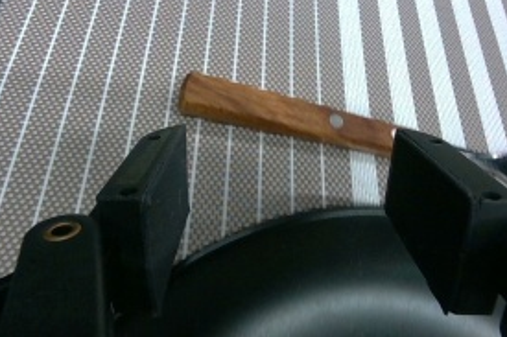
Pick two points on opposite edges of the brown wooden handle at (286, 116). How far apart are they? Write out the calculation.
Physical span ≈ 1.4 cm
Opposite edges: (283, 132), (291, 98)
Apparent span = √((291 − 283)² + (132 − 98)²) = 35 px
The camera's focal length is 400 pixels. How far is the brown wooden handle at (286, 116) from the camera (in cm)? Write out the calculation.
Depth = focal length × physical span / apparent span = 400 × 1.4 / 35 = 16.0 cm
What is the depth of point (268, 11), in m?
0.193
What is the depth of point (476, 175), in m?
0.079
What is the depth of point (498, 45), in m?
0.212
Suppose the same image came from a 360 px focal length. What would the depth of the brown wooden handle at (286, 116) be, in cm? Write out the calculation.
Depth = focal length × physical span / apparent span = 360 × 1.4 / 35 = 14.4 cm
